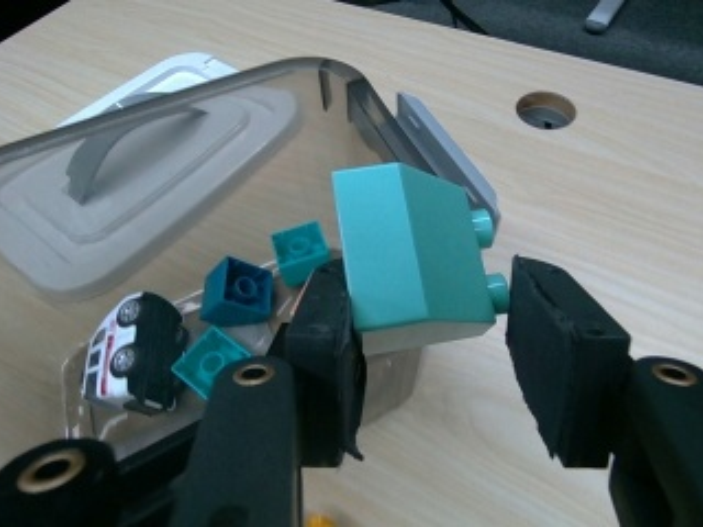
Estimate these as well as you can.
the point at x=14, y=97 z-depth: 47.9 centimeters
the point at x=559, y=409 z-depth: 7.3 centimeters
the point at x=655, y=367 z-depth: 6.5 centimeters
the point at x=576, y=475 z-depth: 23.3 centimeters
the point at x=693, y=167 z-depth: 33.4 centimeters
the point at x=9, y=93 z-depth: 48.4 centimeters
